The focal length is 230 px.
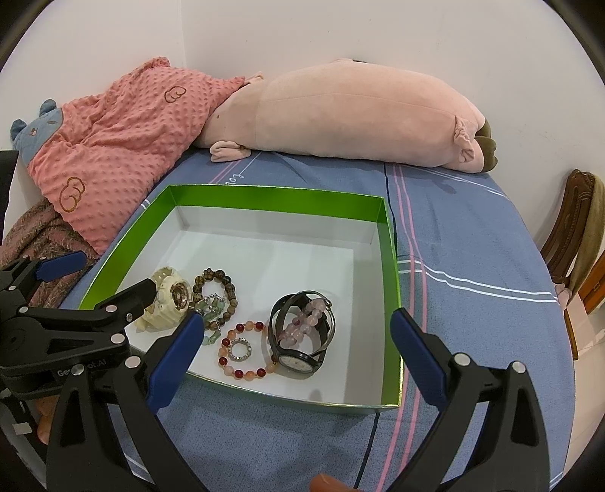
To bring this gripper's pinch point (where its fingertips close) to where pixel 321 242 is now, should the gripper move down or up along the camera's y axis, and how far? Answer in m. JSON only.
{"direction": "up", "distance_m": 0.042}

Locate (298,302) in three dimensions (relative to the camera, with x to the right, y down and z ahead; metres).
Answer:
(0.000, 0.053, 0.216)

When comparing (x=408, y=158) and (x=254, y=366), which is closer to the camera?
(x=254, y=366)

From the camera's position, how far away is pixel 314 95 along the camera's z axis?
379mm

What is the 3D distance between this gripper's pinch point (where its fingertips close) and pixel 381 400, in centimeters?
9.3

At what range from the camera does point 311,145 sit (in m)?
0.425

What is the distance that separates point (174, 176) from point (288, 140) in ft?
0.824

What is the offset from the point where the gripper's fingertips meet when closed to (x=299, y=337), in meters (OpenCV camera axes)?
(-0.001, 0.031, 0.035)

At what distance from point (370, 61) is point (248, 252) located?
592mm

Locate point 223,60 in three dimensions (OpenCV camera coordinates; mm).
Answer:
(-233, -572, 516)

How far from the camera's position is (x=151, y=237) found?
0.826ft

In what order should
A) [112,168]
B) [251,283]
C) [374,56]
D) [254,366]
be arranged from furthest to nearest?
[374,56] → [112,168] → [251,283] → [254,366]

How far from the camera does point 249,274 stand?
0.261 meters

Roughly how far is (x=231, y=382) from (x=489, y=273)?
347mm

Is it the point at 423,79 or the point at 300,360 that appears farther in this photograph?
the point at 423,79

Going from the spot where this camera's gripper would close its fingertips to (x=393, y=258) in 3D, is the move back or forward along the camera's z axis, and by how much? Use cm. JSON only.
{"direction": "forward", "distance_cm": 5.1}

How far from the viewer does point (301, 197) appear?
25.4 cm

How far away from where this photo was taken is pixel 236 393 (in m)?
0.147

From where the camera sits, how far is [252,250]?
0.936 ft

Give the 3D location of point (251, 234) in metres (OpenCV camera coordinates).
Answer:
(-0.063, -0.017, 0.300)

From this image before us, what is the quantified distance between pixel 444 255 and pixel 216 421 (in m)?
0.328

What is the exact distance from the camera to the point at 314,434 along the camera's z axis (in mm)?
144

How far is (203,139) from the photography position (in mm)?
480

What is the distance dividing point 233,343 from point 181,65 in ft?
2.722

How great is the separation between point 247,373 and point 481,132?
69.1 centimetres

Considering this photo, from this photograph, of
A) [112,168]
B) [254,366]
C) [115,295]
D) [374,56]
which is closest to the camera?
[115,295]

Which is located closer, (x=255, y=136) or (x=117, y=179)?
(x=117, y=179)
